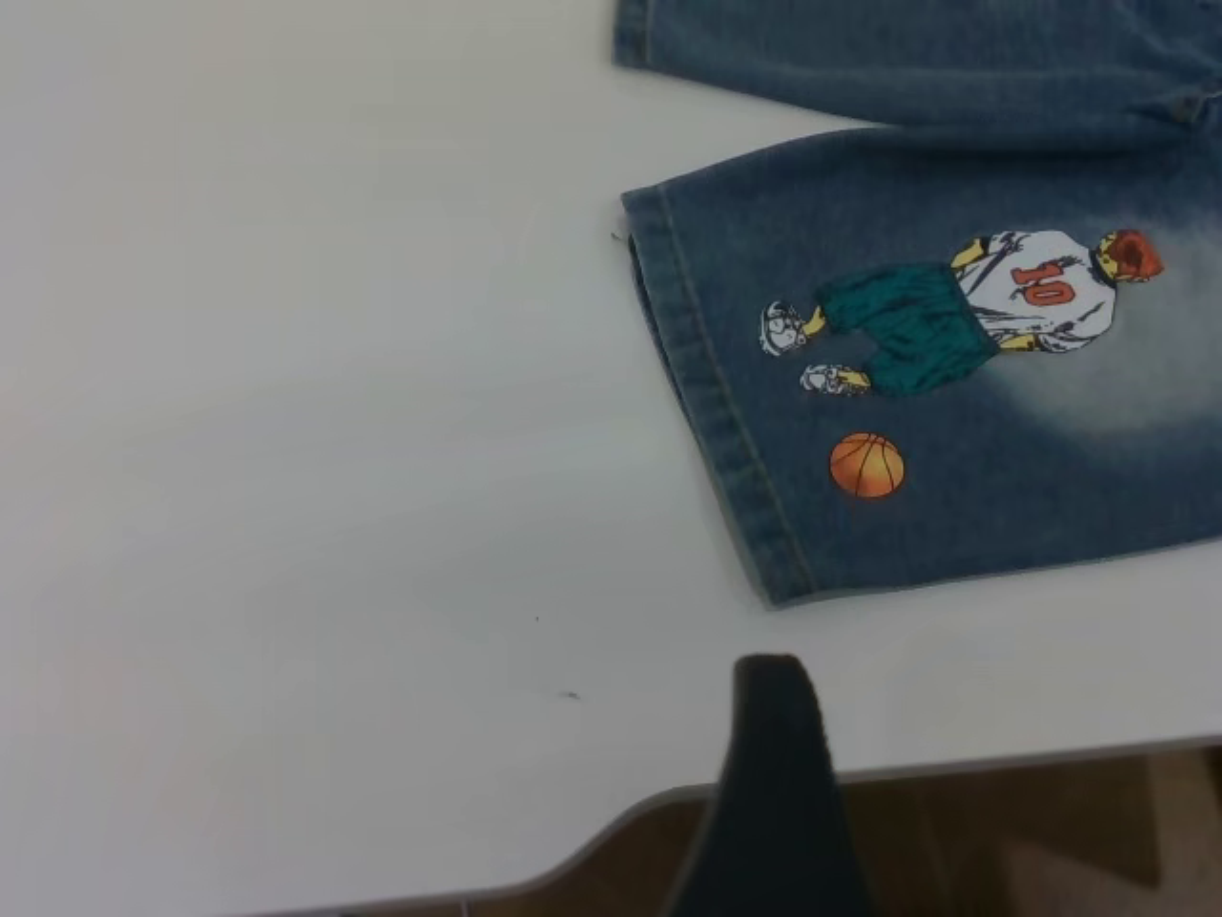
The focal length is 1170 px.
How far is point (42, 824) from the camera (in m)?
0.39
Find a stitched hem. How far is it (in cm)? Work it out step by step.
Pixel: (663, 281)
Opposite edges: (682, 408), (730, 389)
Size in the image = √((730 − 682)² + (408 − 389)²) = 52 px
Actual size ≈ 2.1 cm
Depth = focal length × actual size / size in the image = 1170 × 2.1 / 52 = 47.2 cm
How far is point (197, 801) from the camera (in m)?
0.39
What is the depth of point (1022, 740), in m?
0.40
